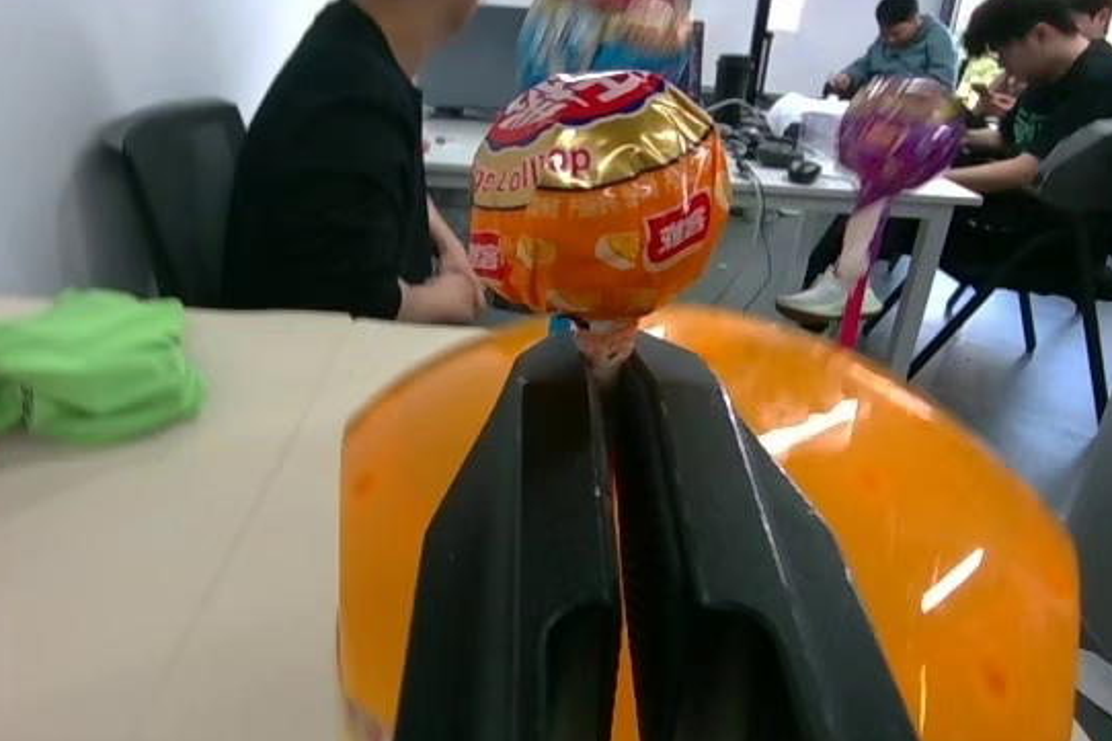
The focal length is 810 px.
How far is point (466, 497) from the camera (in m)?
0.071
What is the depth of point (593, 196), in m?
0.079
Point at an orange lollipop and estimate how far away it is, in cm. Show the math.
Location: (600, 193)
Endpoints: (474, 196), (729, 196)
Apparent span = 729 - 474 = 255 px
Physical span ≈ 2.7 cm
Depth = focal length · physical span / apparent span = 810 · 2.7 / 255 = 8.6 cm
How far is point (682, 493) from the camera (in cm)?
6.8
